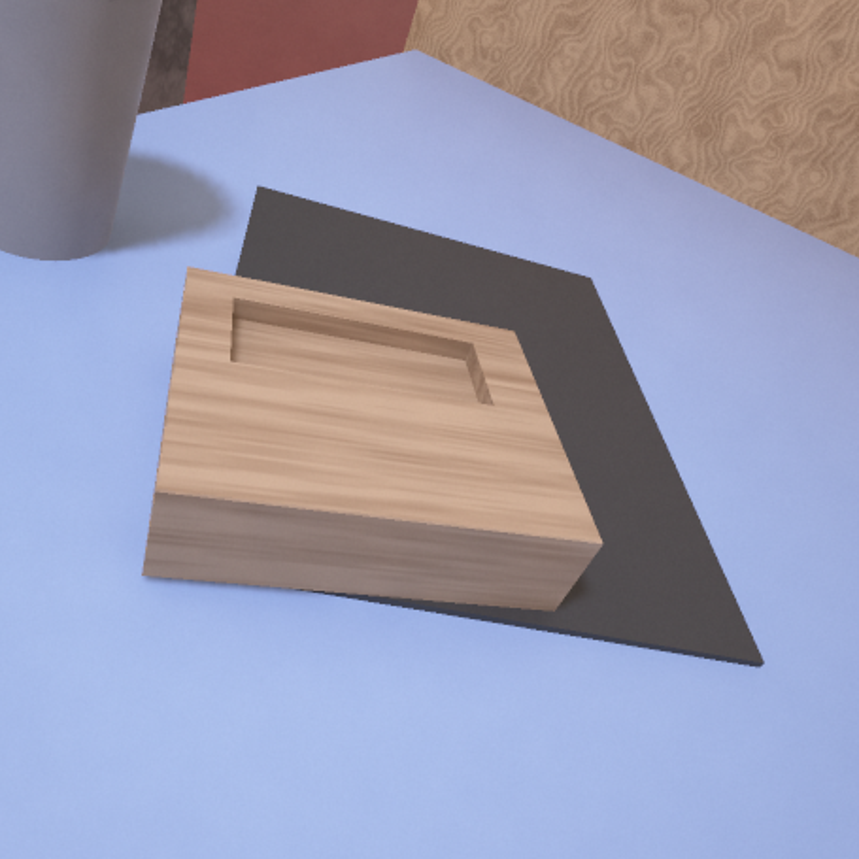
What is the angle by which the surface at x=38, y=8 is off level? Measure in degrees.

84

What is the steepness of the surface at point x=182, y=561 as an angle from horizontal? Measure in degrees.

90

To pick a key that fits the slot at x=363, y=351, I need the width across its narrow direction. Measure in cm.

3.7

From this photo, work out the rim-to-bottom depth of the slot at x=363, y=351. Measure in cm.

0.8

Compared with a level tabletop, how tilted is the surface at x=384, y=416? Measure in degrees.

0

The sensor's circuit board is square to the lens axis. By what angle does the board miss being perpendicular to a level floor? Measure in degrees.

37

